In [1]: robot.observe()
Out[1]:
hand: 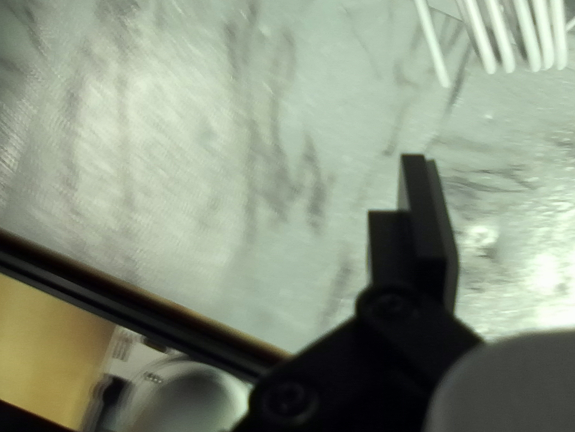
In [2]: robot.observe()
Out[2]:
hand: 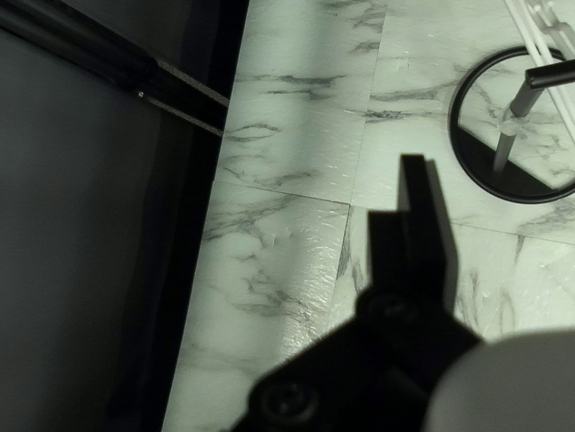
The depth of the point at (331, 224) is 69 cm.
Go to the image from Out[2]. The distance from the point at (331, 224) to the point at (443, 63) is 21 cm.
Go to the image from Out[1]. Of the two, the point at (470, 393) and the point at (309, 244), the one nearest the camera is the point at (470, 393).
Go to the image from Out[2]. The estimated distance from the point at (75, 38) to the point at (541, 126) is 46 cm.
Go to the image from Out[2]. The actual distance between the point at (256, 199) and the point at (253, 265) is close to 7 cm.
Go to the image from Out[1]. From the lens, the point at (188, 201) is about 55 cm away.
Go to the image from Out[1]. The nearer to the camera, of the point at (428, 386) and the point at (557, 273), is the point at (428, 386).
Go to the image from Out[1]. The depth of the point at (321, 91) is 50 cm.
